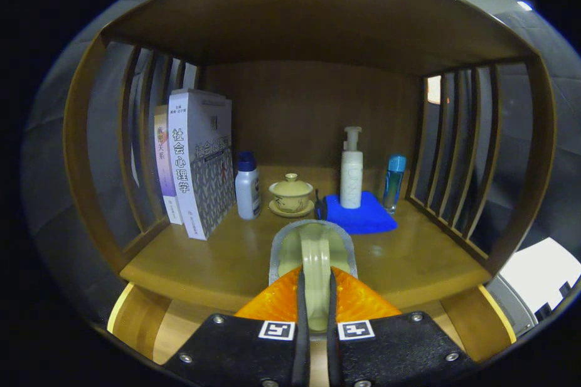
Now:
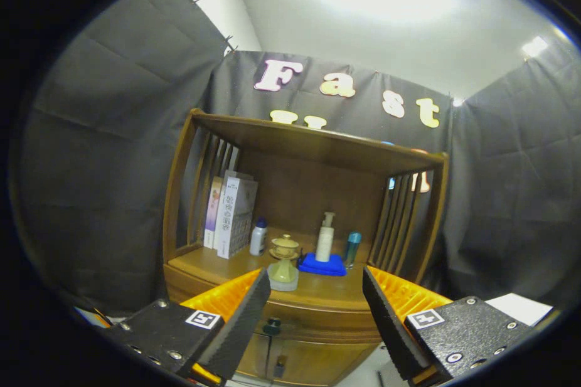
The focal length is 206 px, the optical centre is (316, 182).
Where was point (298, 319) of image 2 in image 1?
hidden
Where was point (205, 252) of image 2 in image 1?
[176, 233]
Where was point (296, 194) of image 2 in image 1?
[294, 109]
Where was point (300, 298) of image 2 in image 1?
hidden
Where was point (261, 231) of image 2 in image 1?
[250, 176]
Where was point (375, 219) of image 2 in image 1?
[414, 137]
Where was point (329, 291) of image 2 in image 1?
[388, 269]
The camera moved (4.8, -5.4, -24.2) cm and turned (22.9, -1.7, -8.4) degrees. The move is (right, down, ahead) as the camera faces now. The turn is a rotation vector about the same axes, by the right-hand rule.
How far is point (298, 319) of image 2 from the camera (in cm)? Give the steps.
Same point in image 1: hidden, so can't triangulate
Depth by eye ≈ 32.4 cm
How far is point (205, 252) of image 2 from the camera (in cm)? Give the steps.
Same point in image 1: (176, 233)
Lens distortion: too large to triangulate
Depth by eye ≈ 47.7 cm
